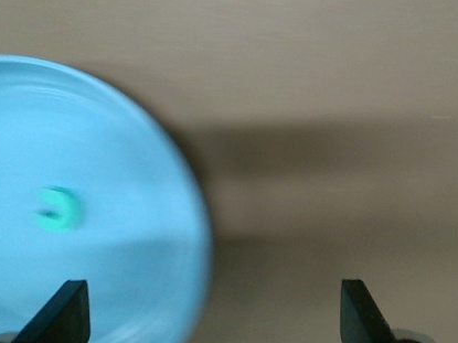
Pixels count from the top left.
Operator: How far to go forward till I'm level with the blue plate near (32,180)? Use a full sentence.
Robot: In the pointing direction, the distance still to close between the jaws and the blue plate near (32,180) is 8 cm.
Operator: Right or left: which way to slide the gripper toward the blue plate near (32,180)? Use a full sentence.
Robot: The side of the gripper that the blue plate near (32,180) is on is the left.
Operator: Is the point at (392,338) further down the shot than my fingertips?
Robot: Yes.
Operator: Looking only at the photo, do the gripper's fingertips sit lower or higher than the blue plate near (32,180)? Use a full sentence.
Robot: In the photo, the gripper's fingertips appear lower than the blue plate near (32,180).
